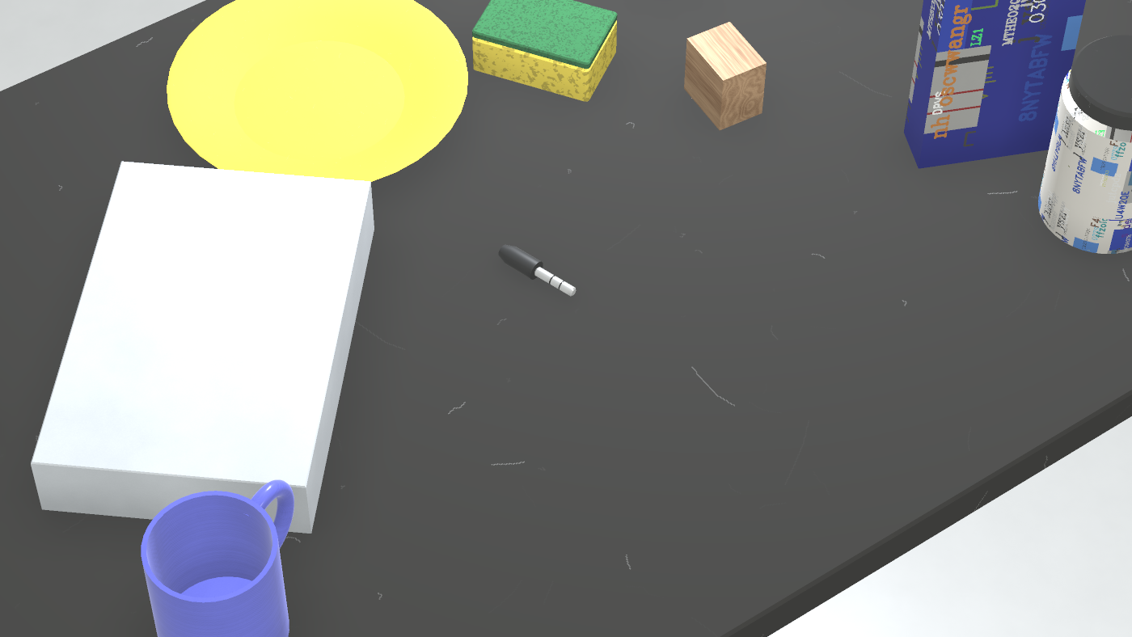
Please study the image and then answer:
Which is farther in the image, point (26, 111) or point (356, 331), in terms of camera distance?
point (26, 111)

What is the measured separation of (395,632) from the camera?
4.877ft

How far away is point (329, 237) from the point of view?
162.2cm

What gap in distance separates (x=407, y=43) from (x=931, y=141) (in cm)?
36.7

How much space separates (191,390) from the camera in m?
1.541

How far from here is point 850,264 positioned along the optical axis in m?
1.672

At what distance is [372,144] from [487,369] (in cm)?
20.8

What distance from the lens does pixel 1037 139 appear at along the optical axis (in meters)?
1.729

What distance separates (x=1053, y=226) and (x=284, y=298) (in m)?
0.499

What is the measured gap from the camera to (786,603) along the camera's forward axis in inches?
59.25

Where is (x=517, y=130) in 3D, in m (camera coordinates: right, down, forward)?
(-0.033, -0.127, 1.749)

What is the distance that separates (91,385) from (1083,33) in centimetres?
74.0

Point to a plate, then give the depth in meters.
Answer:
[318, 86], 1.769 meters

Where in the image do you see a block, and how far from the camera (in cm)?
(724,75), 171.7 cm

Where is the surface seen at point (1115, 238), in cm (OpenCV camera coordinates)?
(35.2, -5.2, 166.0)

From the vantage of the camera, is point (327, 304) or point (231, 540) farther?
point (327, 304)

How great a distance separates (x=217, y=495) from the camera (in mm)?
1446

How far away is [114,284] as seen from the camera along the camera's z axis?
1.595m

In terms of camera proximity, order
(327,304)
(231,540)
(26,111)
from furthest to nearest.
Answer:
(26,111)
(327,304)
(231,540)
